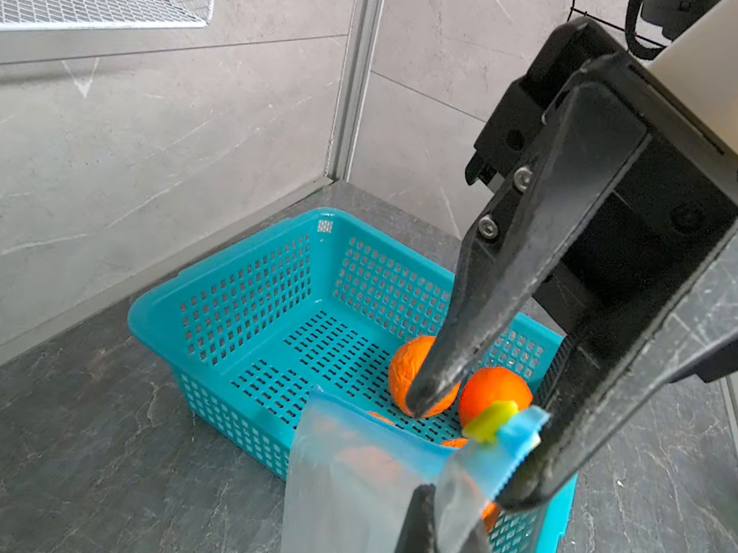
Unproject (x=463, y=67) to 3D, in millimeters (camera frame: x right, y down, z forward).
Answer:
(155, -318, 712)

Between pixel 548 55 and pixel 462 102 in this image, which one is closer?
pixel 548 55

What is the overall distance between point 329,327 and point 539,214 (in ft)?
1.536

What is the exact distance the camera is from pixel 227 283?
45.5cm

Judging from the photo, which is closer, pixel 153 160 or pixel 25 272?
pixel 25 272

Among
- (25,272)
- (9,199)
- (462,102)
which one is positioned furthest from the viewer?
(462,102)

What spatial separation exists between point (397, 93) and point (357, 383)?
497 mm

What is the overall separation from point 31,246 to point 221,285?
173 mm

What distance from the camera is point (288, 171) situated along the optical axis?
2.549 feet

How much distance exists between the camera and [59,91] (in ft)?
1.401

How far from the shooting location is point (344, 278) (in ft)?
1.873

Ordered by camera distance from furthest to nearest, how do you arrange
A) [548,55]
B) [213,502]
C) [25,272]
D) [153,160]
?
[153,160] > [25,272] > [213,502] > [548,55]

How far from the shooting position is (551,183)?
0.105 meters

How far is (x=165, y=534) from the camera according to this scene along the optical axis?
371 mm

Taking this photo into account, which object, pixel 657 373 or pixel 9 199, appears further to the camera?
pixel 9 199

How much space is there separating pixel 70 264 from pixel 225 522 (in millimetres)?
294

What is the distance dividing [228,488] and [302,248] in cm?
23.6

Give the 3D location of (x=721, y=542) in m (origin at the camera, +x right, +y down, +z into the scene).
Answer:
(0.367, 0.260, 0.438)

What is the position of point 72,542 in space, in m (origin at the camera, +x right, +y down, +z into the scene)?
(-0.197, 0.169, 0.359)

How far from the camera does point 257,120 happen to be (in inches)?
25.95

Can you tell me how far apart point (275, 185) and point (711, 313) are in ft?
2.366

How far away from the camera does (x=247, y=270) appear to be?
47.2cm

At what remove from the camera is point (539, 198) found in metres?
0.105
